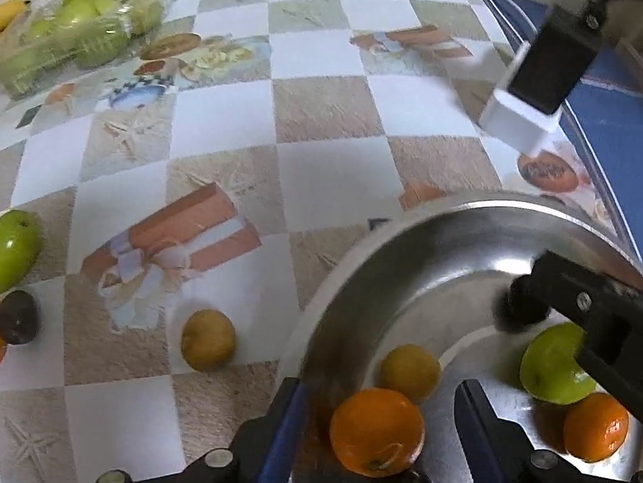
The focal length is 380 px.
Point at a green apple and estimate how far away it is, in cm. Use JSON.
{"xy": [552, 374], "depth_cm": 15.1}
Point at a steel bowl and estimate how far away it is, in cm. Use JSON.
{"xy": [426, 280], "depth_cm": 18.2}
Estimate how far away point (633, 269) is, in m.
0.181
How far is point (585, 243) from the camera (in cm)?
18.7
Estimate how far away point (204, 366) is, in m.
0.140
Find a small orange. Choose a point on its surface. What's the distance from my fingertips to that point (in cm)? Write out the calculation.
Where the fingertips would meet: at (376, 385), depth ≈ 13.1 cm
Small orange: at (375, 430), depth ≈ 12.9 cm
Forward = object depth - fingertip depth = 12.9 - 13.1 = -0.2 cm
Right of the fingertips ≈ 0.0 cm
Down from the fingertips ≈ 1.7 cm
Distance = √(forward² + right² + down²) = √((-0.2)² + 0.0² + 1.7²) = 1.7 cm
